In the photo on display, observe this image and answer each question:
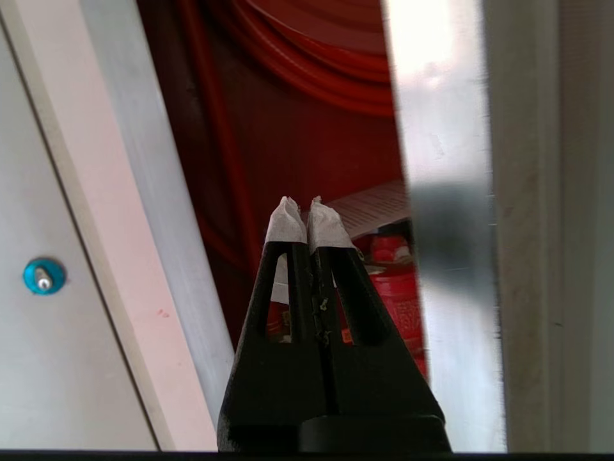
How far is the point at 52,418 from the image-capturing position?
540 mm

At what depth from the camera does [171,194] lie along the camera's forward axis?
12.31 inches

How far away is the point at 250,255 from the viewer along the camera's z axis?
1.503ft

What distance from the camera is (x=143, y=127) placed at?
0.969 ft

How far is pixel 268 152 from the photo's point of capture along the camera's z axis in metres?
0.498

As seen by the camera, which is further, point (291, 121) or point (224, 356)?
point (291, 121)

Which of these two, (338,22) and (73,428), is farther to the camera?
(73,428)

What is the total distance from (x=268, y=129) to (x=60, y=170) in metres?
0.266

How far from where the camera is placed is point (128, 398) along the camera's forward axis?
1.859ft

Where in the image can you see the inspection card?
[377, 206]

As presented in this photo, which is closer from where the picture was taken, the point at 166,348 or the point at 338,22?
the point at 338,22

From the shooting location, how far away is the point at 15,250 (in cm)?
48.9

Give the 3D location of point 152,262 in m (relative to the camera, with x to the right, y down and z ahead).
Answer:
(-0.198, 0.041, 0.507)

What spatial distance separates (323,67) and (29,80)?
0.349 metres

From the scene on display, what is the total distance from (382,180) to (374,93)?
138 millimetres

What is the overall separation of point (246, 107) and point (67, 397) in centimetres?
46.5

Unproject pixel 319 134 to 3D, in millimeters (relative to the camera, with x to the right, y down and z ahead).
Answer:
(13, -118, 510)

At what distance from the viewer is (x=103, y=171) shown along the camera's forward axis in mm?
475
